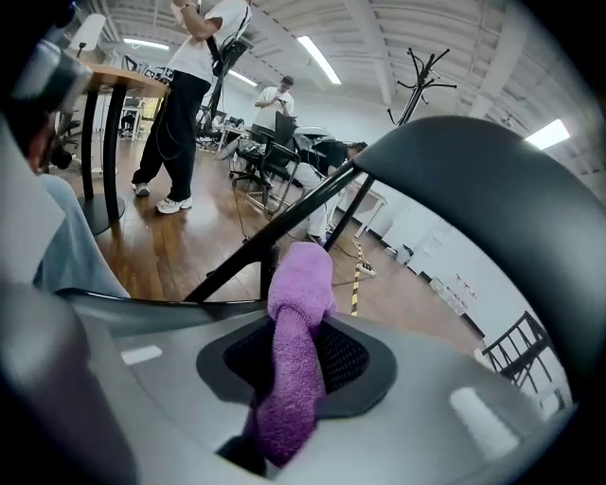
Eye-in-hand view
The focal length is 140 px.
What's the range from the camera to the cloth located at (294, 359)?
0.2 feet
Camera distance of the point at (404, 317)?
3.2 feet
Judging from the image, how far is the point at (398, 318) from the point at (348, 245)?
3.2 feet
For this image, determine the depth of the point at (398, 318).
3.1 feet
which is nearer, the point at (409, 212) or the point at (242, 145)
the point at (242, 145)
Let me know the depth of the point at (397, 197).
7.9 feet
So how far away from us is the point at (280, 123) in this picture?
4.3 feet
